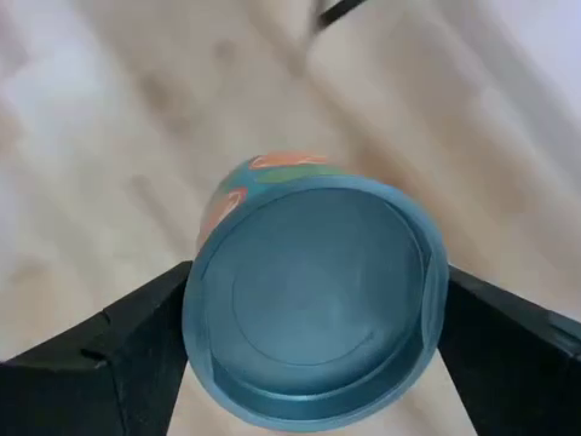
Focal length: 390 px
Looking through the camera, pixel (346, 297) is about one hundred one millimetres away.
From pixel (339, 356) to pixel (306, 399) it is fifteen millimetres.
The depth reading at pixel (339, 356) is one hundred five millimetres.
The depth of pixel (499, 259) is three hundred thirteen millimetres.
